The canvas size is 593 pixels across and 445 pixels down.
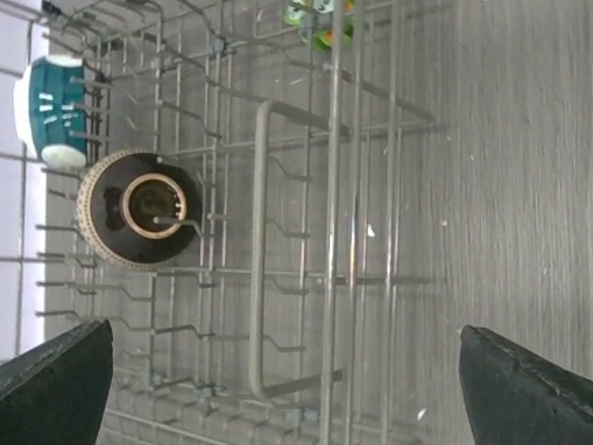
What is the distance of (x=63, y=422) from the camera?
0.114 metres

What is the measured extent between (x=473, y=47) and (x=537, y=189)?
0.369 ft

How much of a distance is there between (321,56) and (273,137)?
81mm

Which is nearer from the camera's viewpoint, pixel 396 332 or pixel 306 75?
pixel 396 332

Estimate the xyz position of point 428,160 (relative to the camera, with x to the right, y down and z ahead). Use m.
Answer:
(0.097, -0.045, 0.438)

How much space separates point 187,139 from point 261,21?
0.138 m

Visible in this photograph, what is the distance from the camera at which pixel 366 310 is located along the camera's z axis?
0.462 meters

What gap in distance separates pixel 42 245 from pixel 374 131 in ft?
1.706

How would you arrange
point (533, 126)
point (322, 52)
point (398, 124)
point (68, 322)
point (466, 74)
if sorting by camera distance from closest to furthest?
point (533, 126) < point (466, 74) < point (398, 124) < point (322, 52) < point (68, 322)

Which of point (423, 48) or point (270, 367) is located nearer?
point (423, 48)

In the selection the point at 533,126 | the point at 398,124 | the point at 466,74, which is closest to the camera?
the point at 533,126

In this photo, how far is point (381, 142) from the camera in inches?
18.37

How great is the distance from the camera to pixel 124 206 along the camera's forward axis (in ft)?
1.589

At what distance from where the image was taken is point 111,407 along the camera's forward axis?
66.4 centimetres

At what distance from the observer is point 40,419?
0.103 m

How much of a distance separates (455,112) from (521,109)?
0.154 ft

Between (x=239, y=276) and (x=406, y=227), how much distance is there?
17.8cm

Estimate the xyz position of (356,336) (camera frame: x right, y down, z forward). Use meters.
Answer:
(0.048, 0.091, 0.466)

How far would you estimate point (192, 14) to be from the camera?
618mm

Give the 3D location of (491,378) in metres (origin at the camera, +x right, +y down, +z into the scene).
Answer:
(0.041, 0.033, 0.123)

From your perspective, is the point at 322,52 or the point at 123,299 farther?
the point at 123,299

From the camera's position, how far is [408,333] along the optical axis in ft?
1.435

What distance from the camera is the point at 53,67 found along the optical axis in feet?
1.828
